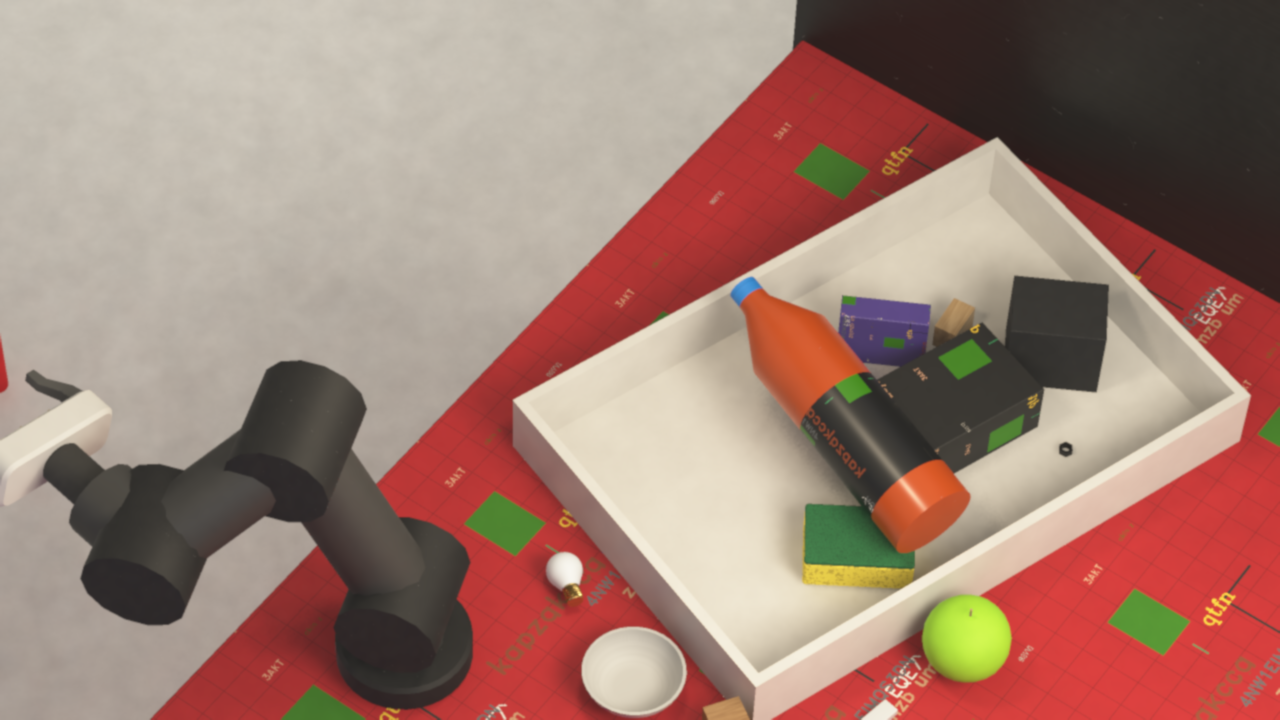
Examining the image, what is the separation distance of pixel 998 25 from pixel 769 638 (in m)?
0.697

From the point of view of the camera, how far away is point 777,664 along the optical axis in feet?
12.200

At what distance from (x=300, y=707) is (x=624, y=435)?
44.1 centimetres

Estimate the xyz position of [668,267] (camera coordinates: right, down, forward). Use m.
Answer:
(0.029, -0.094, 4.098)

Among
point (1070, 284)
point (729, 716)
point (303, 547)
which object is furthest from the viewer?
point (303, 547)

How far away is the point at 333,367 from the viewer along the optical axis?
4.785 metres

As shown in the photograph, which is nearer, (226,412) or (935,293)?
(935,293)

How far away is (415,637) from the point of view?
3674 mm

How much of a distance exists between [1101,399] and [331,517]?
850mm

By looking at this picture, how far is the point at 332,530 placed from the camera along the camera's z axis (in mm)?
3606

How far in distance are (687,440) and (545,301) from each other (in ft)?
3.016

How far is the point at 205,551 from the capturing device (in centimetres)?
356.7

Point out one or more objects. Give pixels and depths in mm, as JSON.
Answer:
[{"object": "bowl", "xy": [633, 672], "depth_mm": 3793}]

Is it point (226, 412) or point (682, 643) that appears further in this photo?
point (226, 412)

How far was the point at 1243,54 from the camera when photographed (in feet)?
12.703

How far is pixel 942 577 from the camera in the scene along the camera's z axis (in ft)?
12.412

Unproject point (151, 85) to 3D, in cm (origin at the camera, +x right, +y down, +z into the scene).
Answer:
(-61.5, -34.5, 504.8)

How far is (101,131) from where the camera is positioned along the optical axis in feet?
16.405
